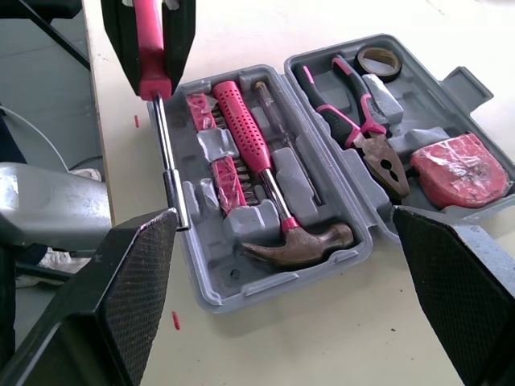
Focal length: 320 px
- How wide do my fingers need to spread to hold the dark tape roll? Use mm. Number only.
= 43
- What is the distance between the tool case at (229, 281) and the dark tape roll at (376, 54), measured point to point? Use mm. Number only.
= 256
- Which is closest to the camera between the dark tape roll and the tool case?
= tool case
